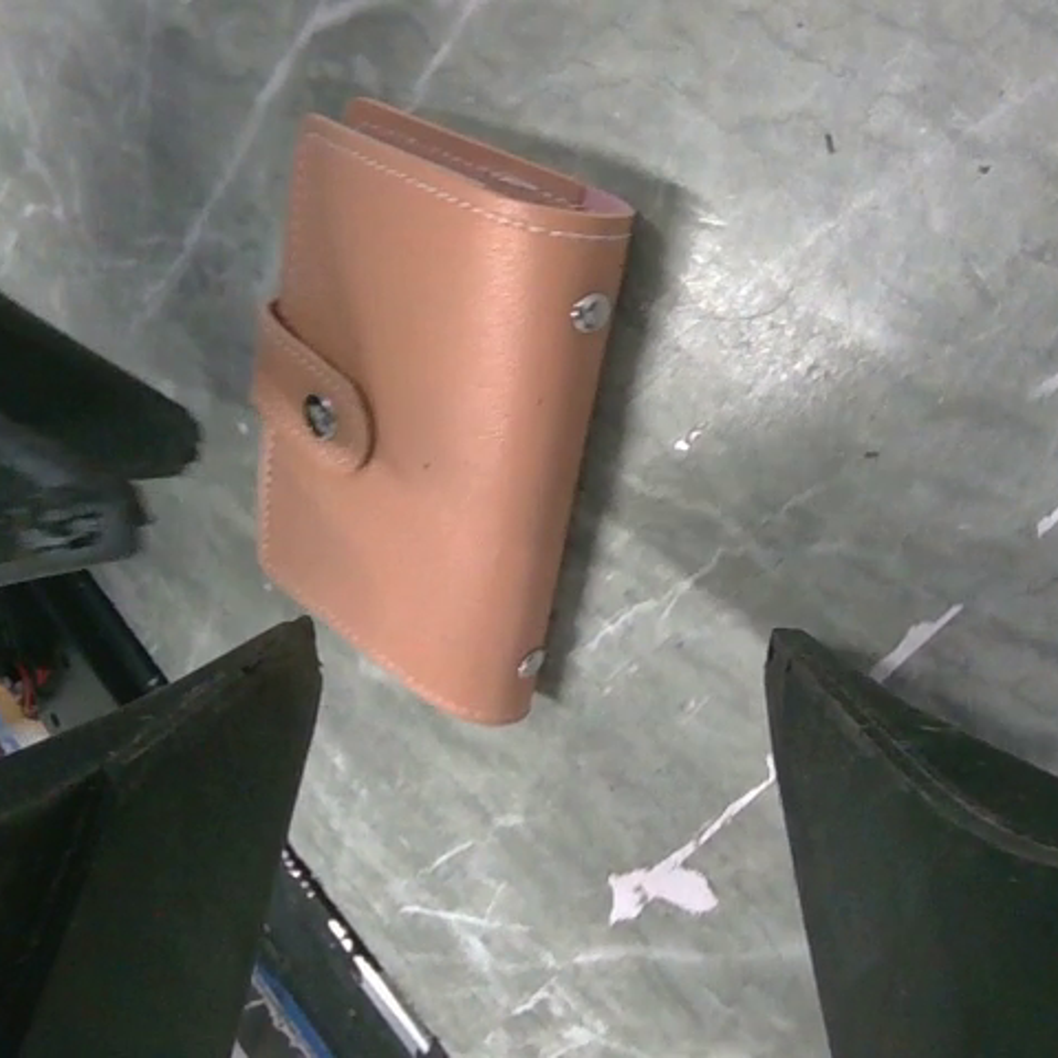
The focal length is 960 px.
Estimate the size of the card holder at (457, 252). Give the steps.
True span ~ 10.6 cm
Opposite edges: (366, 656), (473, 142)
Span in the image = sqrt((473 - 366)**2 + (656 - 142)**2) = 525 px
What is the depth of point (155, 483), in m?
0.285
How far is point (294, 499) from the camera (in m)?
0.209
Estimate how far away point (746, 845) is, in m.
0.183
